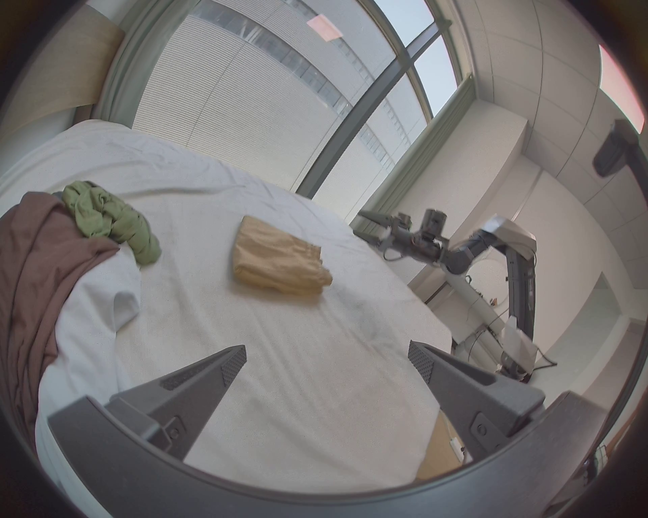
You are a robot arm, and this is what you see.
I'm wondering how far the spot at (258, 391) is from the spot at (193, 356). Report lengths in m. 0.095 metres
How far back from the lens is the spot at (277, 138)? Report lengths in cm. 110.1 centimetres
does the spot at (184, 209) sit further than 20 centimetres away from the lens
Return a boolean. true
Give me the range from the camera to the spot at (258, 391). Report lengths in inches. 7.4 inches
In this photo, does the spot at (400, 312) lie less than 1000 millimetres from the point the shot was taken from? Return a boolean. true
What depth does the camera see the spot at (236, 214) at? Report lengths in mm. 493 millimetres
